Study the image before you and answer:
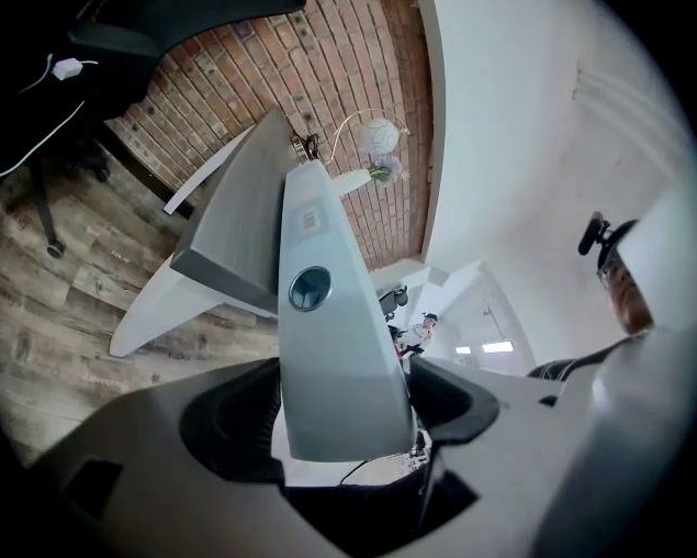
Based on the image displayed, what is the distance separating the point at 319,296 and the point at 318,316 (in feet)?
0.046

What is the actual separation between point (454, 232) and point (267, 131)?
160.4cm

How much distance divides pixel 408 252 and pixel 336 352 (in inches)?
71.16

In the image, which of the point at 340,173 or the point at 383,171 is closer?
the point at 383,171

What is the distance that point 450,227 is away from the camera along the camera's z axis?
4.185 feet

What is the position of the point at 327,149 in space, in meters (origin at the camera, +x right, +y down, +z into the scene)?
(-0.102, -0.639, 0.693)

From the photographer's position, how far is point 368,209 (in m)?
1.102

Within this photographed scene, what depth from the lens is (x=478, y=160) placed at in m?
0.743

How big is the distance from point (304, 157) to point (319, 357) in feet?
2.031

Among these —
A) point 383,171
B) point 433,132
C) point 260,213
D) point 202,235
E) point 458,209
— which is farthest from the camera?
point 458,209

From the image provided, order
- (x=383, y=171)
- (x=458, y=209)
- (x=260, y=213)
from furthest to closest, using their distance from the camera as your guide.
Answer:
1. (x=458, y=209)
2. (x=383, y=171)
3. (x=260, y=213)

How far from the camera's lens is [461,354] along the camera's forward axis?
4919 mm

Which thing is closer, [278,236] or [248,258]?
[248,258]

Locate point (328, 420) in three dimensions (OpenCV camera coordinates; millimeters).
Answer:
(-11, 80, 77)

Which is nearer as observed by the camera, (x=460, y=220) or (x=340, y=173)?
(x=340, y=173)

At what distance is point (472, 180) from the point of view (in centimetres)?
87.3

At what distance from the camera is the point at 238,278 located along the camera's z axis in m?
0.090

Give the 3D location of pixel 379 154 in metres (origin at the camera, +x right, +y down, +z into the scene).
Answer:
(0.111, -0.451, 0.511)

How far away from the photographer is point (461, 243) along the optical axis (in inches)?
60.64

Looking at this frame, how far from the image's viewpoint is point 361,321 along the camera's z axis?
9.8 cm

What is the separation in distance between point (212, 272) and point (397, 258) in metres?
1.843

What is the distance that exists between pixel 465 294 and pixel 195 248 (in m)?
4.970

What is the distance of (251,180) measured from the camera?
13.1 centimetres
